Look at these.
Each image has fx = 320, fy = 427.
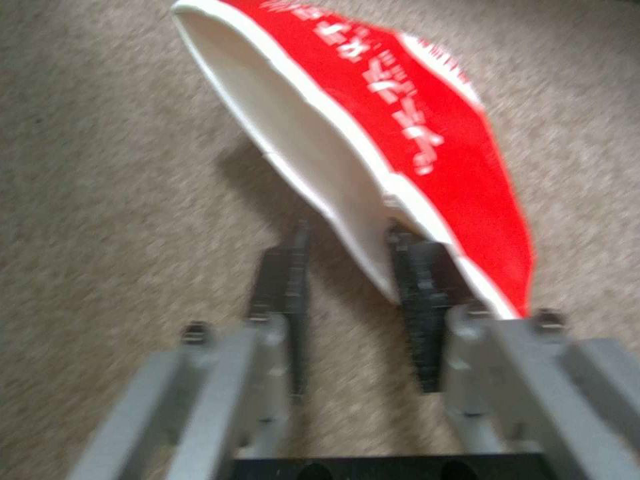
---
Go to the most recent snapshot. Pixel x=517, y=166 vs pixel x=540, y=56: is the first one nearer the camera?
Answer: Yes
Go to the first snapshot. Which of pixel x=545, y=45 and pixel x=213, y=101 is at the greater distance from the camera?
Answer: Pixel x=545, y=45
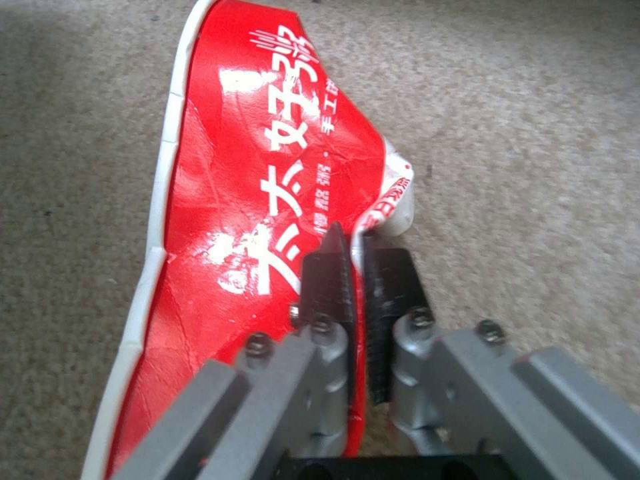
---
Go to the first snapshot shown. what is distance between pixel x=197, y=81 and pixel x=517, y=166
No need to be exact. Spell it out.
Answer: Two hundred twenty-one millimetres
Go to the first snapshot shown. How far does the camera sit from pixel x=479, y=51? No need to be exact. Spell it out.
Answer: Two hundred sixty-seven millimetres
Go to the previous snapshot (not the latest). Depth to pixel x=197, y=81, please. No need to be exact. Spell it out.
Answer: Two hundred seven millimetres
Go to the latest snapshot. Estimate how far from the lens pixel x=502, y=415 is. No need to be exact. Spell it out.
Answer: Sixty-three millimetres
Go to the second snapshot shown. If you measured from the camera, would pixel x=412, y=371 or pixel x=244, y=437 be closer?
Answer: Pixel x=244, y=437
